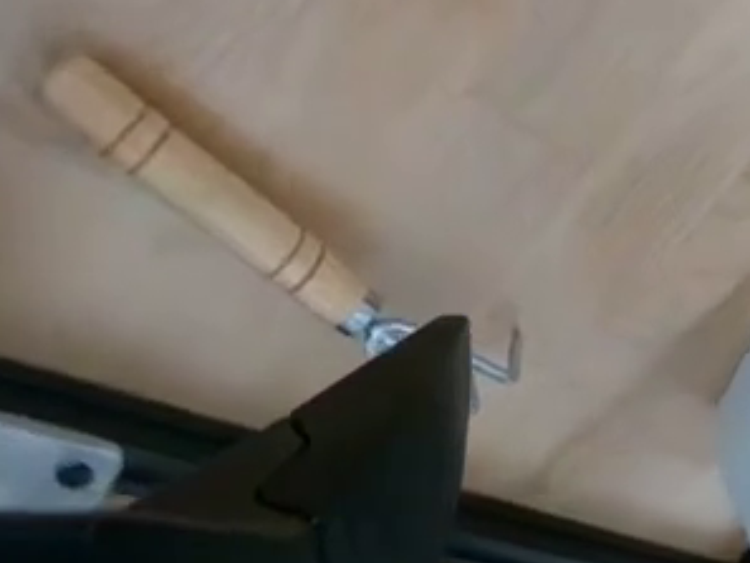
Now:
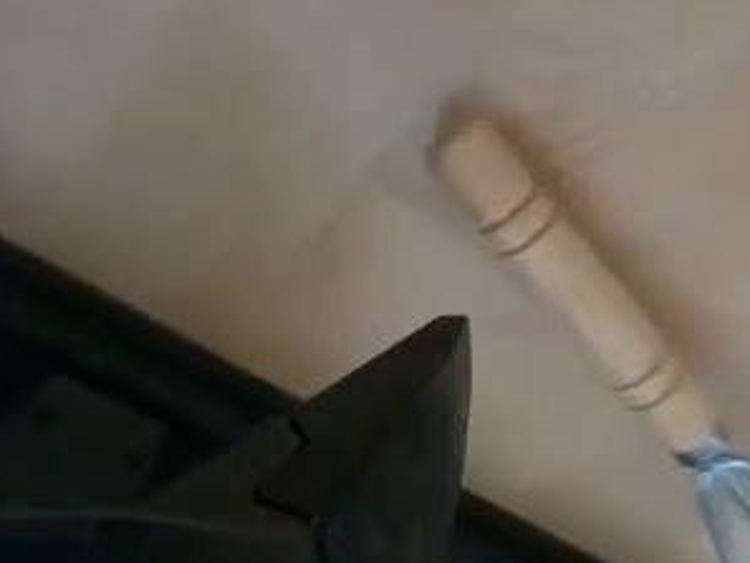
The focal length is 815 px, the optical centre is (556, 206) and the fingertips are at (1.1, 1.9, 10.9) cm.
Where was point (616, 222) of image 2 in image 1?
[229, 130]
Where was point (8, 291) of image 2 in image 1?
out of view
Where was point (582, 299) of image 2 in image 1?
[213, 201]
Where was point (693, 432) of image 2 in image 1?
[344, 304]
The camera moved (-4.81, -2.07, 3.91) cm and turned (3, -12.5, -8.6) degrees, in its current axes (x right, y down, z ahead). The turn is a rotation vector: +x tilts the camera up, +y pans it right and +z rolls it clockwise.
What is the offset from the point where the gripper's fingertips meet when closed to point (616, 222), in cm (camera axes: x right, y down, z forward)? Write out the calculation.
Match in image 1: (229, 130)
Lens distortion: small
Without the rotation = (229, 130) rotated by (-3, 12.5, 8.6) degrees = (433, 144)
Disparity in x = 433 - 616 = -183 px
Pixels from centre = 433 - 556 = -123 px
Depth = (focal length * move right - pixels from centre * move ahead) / disparity = (815 * (-4.81) - (-123) * 3.91) / (-183) = (-3920.15 - (-480.93)) / (-183) = -3439.22 / (-183) = 18.8 cm
Right of the camera = (x - centre x) * depth / focal length = (616 - 556) * 18.8 / 815 = 1.4 cm
Down from the camera = (y - centre y) * depth / focal length = (222 - 206) * 18.8 / 815 = 0.4 cm
Offset = (right, down, depth) - fingertips = (1.4, 0.4, 18.8) - (1.1, 1.9, 10.9) = (0.3, -1.5, 7.9) cm
If I closed now, would that point be between the fingertips? no
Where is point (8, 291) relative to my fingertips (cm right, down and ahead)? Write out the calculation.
Match in image 1: out of view, so can't triangulate
Estimated depth ~ 18.8 cm
Right of the camera ~ -12.8 cm
Down from the camera ~ 2.0 cm
Offset = (right, down, depth) - fingertips = (-12.8, 2.0, 18.8) - (1.1, 1.9, 10.9) = (-13.9, 0.1, 7.9) cm
If I closed now, would that point be between the fingertips? no
